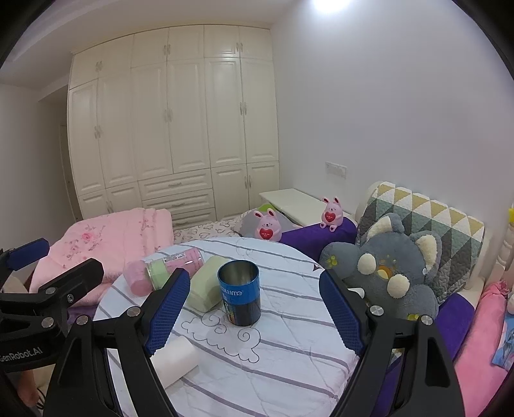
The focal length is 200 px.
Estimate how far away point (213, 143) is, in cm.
190.2
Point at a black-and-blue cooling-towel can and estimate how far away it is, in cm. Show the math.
Position in the image: (238, 277)
Edge pixels: (221, 294), (259, 292)
Span in pixels = sqrt((259 - 221)**2 + (294 - 292)**2) = 38 px
Real span ~ 5.9 cm
Depth = focal length * real span / span in pixels = 200 * 5.9 / 38 = 31.1 cm
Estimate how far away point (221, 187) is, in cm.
209.7
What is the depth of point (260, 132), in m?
2.026
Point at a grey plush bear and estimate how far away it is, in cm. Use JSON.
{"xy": [393, 265], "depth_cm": 60.8}
